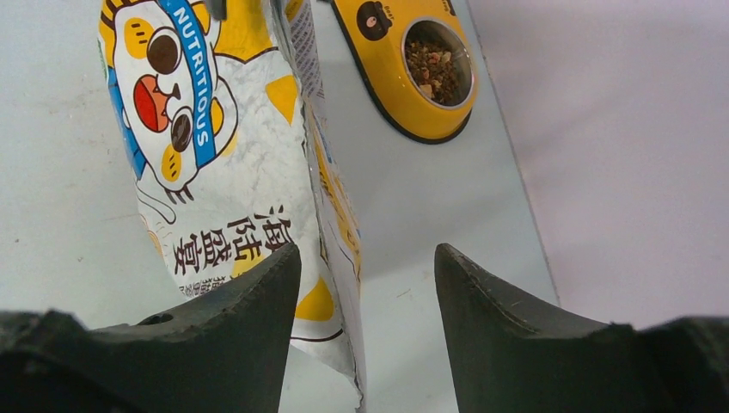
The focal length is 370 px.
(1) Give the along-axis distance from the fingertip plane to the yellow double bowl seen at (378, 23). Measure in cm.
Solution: Approx. 41.7 centimetres.
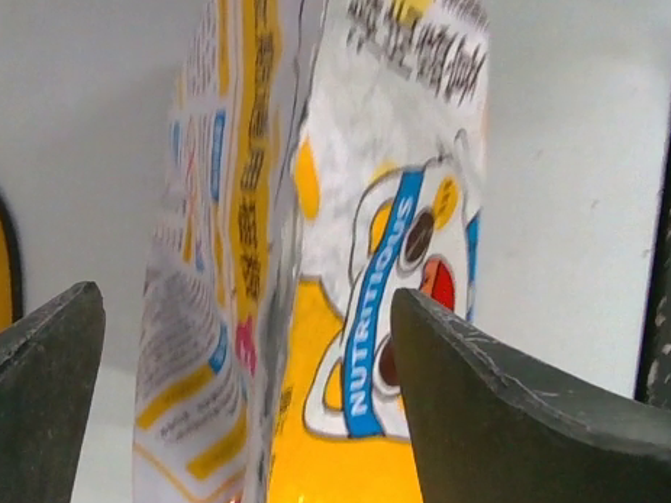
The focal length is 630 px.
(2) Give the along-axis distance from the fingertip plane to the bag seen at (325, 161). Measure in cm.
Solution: Approx. 4.6 centimetres.
